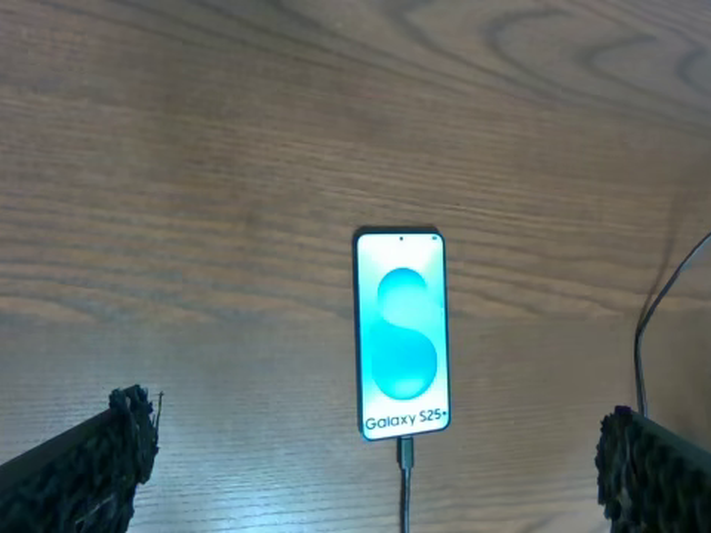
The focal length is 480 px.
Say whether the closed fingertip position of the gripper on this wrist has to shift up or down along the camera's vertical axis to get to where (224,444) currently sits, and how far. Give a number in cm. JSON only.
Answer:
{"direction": "down", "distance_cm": 8.9}

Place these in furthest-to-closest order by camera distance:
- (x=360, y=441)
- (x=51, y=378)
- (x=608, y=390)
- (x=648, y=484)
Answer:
(x=608, y=390)
(x=360, y=441)
(x=51, y=378)
(x=648, y=484)

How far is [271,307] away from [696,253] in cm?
44.6

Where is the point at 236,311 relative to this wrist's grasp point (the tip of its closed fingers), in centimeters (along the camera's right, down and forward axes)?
(-8.6, -0.2, 24.5)

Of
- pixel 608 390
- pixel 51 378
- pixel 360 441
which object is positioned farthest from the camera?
pixel 608 390

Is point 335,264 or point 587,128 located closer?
point 335,264

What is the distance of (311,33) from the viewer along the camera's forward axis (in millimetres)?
365

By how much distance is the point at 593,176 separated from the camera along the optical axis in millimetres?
448

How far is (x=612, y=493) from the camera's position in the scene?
90 mm

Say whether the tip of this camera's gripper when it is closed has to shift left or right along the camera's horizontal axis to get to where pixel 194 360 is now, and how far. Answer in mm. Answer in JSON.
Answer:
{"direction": "left", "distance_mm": 112}

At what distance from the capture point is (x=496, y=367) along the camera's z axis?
0.406 m

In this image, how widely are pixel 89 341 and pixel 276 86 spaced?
216 millimetres

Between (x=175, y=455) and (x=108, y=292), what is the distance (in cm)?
11.6

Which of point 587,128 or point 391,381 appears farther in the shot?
point 587,128

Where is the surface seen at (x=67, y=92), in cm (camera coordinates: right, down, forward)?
(-18.3, -11.1, 31.2)

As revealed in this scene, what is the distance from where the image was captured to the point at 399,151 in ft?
1.260

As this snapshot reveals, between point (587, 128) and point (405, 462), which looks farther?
point (587, 128)

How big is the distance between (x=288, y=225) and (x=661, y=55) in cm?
43.5

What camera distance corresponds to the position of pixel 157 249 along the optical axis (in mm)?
326

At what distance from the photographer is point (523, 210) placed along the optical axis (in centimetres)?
42.1

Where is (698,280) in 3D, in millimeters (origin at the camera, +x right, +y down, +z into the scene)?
(363, 15, 489)

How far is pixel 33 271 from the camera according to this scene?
0.303 m

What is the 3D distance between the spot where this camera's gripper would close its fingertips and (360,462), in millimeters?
293

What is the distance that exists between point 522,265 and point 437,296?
0.093 m

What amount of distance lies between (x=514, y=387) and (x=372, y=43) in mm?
309

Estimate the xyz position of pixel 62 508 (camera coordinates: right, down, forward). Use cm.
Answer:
(-4.6, 3.8, 7.7)

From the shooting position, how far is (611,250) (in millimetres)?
451
